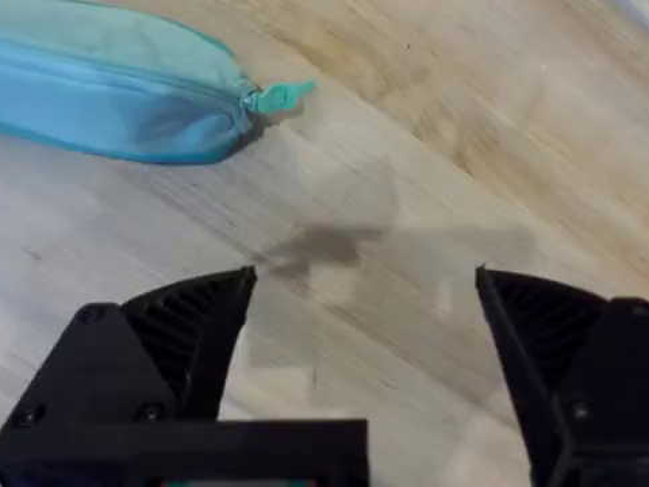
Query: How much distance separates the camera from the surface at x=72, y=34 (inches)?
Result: 10.0 inches
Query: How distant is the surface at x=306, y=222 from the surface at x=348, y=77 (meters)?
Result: 0.105 meters
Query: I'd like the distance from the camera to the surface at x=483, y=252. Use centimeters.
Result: 35.0 centimeters
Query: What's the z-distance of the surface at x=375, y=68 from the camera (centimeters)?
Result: 34.4 centimeters
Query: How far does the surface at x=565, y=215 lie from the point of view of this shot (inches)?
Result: 13.9 inches
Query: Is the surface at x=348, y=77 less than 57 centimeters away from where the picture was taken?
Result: yes
